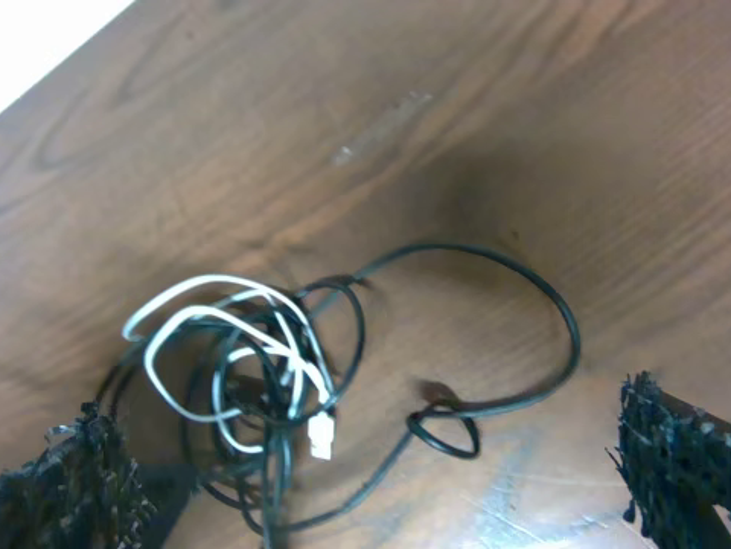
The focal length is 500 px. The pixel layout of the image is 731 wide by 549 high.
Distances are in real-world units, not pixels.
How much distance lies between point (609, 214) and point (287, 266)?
0.209 meters

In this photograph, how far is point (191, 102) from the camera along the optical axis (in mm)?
425

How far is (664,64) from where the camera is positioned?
0.993 ft

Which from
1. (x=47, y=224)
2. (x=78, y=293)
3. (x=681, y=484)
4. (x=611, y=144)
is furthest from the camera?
(x=47, y=224)

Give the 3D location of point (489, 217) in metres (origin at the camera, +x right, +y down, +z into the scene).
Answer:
(0.078, -0.036, 0.312)

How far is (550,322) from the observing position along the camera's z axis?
0.285 metres

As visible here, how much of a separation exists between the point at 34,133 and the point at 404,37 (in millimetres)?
381

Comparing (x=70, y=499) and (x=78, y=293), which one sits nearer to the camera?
(x=70, y=499)

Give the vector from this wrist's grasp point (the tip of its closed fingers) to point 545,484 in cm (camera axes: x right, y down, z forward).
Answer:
(9.8, 7.7, 16.9)

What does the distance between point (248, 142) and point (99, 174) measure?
0.154 m

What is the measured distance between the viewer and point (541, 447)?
0.269 meters

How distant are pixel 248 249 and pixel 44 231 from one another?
8.71 inches

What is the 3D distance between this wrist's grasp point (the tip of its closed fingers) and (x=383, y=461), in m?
0.214

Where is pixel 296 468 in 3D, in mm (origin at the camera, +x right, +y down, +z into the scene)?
(-44, 122, 310)

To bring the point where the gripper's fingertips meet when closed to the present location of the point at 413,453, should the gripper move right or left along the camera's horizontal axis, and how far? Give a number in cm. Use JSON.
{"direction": "right", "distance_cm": 3.0}

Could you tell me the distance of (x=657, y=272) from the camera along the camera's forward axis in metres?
0.274

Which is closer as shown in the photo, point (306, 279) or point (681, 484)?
point (681, 484)

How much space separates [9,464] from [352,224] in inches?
13.11

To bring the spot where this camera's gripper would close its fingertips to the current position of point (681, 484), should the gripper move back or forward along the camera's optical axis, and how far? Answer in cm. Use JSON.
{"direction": "back", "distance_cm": 2.4}

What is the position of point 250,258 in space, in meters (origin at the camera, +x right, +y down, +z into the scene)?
(-0.085, -0.012, 0.362)

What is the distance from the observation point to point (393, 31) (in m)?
0.376

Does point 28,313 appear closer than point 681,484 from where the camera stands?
No

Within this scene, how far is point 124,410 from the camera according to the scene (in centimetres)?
36.3

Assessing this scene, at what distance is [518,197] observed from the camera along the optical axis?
310 millimetres

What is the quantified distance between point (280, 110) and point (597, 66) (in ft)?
0.749

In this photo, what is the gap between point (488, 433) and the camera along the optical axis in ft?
0.918

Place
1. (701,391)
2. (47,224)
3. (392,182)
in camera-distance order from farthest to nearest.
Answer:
(47,224) → (392,182) → (701,391)
